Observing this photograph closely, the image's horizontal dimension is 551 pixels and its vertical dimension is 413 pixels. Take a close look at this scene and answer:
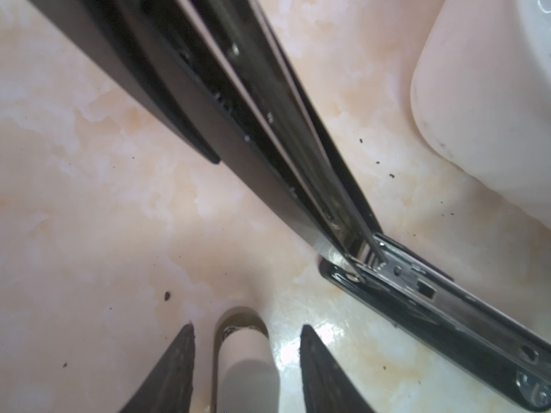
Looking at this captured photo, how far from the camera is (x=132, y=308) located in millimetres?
106

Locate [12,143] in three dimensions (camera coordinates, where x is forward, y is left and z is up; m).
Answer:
(0.099, 0.131, 0.030)

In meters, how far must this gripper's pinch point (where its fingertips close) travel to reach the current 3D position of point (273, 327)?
0.033

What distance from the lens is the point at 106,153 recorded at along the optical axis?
110mm

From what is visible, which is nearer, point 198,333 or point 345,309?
point 198,333

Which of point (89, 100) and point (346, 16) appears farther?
point (346, 16)

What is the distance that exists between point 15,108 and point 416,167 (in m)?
0.226

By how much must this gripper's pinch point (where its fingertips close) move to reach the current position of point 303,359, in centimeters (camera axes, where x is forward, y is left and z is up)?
(0.0, -2.4, -0.5)

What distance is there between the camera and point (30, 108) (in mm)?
103

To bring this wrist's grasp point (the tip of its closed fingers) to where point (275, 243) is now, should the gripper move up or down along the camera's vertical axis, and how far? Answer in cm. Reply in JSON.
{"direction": "up", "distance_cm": 3.2}

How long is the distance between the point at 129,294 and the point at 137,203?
4.2 centimetres

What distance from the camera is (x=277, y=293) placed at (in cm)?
12.5

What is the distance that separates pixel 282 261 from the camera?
12.8 centimetres

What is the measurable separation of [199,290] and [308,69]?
13.6 centimetres

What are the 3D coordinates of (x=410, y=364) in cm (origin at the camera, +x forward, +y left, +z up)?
(14.0, -7.4, -8.2)

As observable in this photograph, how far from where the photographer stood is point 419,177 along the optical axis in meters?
0.155

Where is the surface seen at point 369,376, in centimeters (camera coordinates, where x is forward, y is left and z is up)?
(13.3, -5.0, -8.6)

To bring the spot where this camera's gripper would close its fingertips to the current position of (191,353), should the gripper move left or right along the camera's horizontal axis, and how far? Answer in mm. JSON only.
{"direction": "left", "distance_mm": 19}

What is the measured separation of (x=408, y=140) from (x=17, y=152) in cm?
21.9

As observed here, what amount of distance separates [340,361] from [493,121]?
12.9cm

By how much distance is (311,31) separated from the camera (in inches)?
5.84

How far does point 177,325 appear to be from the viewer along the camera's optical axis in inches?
4.34

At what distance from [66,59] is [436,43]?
0.646 feet

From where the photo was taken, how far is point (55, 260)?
0.099 m
